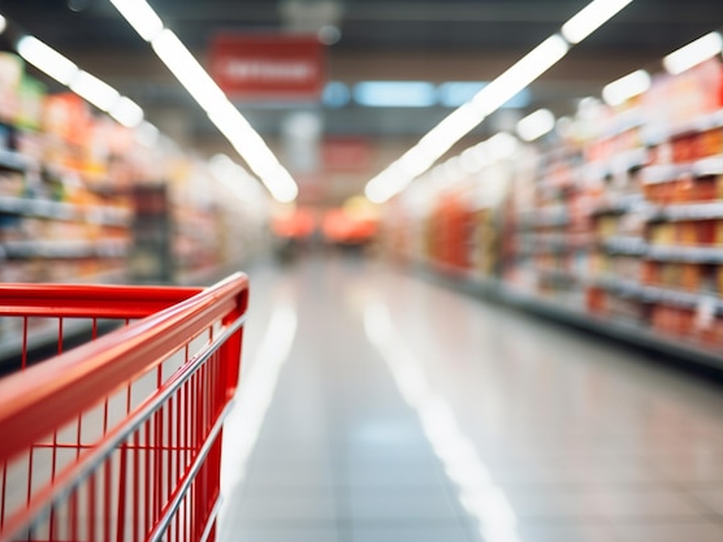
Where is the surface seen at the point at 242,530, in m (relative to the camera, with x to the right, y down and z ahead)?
(-0.46, 1.00, 2.53)

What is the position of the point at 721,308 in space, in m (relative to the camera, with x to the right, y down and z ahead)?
(2.76, 0.29, 5.09)

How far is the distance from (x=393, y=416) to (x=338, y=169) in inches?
461

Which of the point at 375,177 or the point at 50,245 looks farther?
the point at 375,177

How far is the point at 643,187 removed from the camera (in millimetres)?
6198

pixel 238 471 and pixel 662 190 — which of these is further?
pixel 662 190

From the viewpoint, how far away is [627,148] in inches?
255

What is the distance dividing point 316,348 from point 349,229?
37802 millimetres

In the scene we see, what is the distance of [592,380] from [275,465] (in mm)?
2999

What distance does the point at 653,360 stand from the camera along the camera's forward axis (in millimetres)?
6070

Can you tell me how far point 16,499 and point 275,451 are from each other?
3.98 ft

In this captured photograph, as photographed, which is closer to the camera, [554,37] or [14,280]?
[14,280]

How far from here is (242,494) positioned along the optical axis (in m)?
2.87

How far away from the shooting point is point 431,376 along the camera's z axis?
536 cm

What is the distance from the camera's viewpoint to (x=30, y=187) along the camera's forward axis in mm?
5639

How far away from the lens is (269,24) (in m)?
11.0

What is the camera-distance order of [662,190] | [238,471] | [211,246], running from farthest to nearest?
[211,246] > [662,190] > [238,471]

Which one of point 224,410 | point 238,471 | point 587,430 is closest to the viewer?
point 224,410

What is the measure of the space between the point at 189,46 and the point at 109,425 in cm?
915

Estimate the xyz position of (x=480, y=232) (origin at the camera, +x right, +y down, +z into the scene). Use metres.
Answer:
(2.38, -0.78, 13.22)

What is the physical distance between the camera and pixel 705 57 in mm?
5030

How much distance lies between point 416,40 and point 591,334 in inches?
252

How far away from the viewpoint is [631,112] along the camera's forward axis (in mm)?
6381
